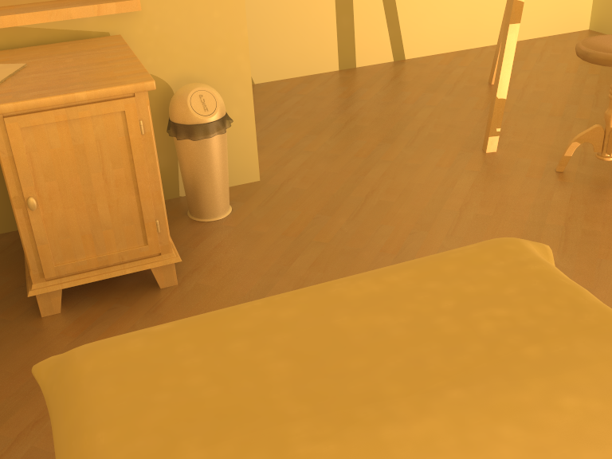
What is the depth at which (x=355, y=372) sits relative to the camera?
4.36 ft

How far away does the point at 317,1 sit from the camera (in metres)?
4.33

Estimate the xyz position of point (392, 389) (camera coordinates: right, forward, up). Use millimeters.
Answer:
(156, 1284, -288)

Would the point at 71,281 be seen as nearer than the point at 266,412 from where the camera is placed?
No

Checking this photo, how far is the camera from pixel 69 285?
224cm

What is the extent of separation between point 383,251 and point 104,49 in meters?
1.21

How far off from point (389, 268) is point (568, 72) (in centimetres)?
316

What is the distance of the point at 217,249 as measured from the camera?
2614 millimetres

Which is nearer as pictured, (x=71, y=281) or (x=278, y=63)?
(x=71, y=281)

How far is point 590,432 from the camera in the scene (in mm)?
1174

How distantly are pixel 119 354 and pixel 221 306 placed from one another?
88 cm

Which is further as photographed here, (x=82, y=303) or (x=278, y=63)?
(x=278, y=63)

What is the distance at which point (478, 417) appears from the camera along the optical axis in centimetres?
121

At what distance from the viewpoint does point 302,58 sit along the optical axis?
175 inches

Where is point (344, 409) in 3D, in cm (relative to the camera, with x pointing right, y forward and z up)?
(7, 125, -31)

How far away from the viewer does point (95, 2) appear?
2548 mm

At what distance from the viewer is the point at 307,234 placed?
268 cm

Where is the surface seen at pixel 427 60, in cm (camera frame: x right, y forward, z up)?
(80, 468, 111)

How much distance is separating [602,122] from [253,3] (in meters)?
2.07

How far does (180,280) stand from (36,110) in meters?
0.76

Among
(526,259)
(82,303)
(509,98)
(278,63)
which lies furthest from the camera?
(278,63)

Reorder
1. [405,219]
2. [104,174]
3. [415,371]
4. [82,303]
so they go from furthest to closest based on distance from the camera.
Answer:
[405,219]
[82,303]
[104,174]
[415,371]

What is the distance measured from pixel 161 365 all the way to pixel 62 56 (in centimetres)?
141
